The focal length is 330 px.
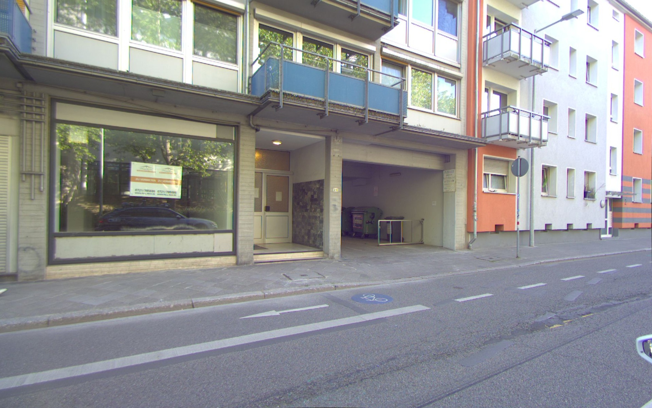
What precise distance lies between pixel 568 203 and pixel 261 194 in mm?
14558

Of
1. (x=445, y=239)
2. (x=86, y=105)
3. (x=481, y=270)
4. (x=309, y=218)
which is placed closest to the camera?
(x=86, y=105)

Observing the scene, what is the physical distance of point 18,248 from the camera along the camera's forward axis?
6147mm

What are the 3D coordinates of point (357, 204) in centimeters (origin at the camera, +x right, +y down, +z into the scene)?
(137, -9, 1614)

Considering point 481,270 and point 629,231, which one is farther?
point 629,231

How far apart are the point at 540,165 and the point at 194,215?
15.6 meters

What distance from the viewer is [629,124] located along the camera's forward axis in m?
19.4

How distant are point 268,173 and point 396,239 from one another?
20.4 ft

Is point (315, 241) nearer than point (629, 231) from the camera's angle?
Yes

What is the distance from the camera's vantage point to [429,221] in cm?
1326

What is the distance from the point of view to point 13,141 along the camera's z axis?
20.2 feet

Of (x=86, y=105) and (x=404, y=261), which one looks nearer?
(x=86, y=105)

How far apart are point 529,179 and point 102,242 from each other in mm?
14971

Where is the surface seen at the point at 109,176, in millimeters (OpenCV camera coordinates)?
(-12131, -1589, 18551)

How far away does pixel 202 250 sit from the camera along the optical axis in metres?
7.88

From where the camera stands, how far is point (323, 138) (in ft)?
31.8

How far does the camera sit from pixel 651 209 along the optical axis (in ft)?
69.9

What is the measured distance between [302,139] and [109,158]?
1020cm

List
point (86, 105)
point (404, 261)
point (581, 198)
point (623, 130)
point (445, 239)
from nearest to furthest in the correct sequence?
point (86, 105), point (404, 261), point (445, 239), point (581, 198), point (623, 130)

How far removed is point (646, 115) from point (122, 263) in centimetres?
2843

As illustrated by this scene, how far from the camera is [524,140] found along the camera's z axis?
40.1ft

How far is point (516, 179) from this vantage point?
13.8 meters

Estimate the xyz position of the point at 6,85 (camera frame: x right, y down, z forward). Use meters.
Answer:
(-5.80, -2.09, 6.03)
